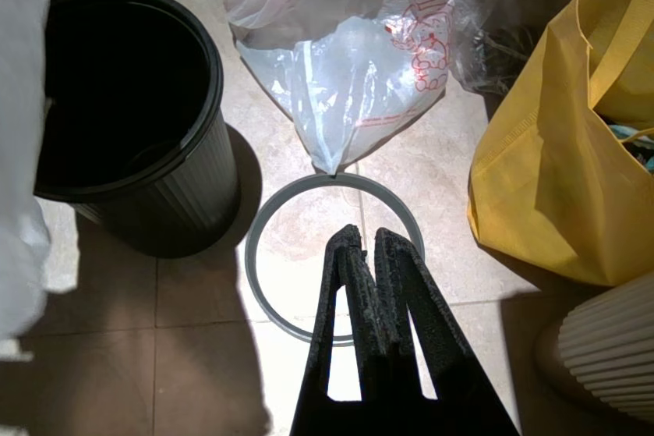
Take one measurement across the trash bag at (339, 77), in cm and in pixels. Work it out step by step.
True span: about 29.3 cm
Edge pixels: (256, 77), (447, 77)
Span in the image = 447 - 256 = 191 px
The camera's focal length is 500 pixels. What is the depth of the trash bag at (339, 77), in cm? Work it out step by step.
Depth = focal length * true span / span in the image = 500 * 29.3 / 191 = 76.7 cm
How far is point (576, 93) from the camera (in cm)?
45.0
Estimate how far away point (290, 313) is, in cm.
68.9
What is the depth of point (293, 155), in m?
0.767
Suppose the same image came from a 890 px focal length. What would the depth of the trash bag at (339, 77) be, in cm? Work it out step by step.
Depth = focal length * true span / span in the image = 890 * 29.3 / 191 = 136.5 cm
